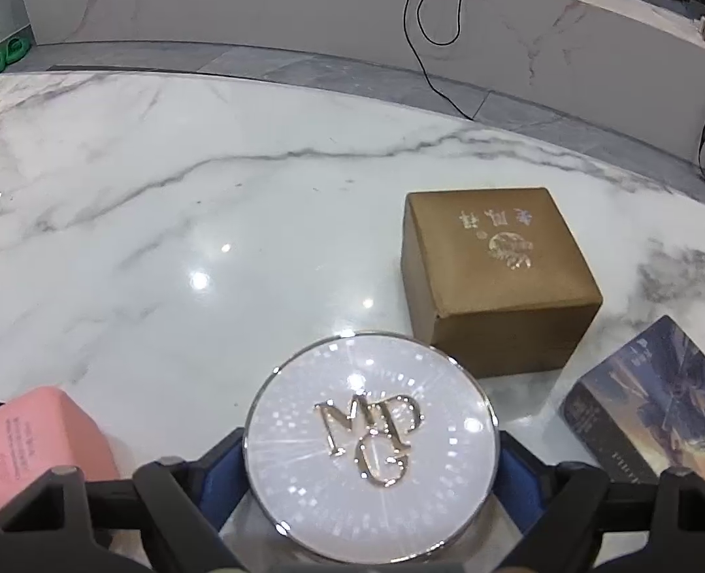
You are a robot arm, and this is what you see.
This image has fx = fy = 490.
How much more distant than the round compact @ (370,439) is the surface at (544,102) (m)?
~0.936 m

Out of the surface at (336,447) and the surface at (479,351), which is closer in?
the surface at (336,447)

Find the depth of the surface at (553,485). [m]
~0.092 m

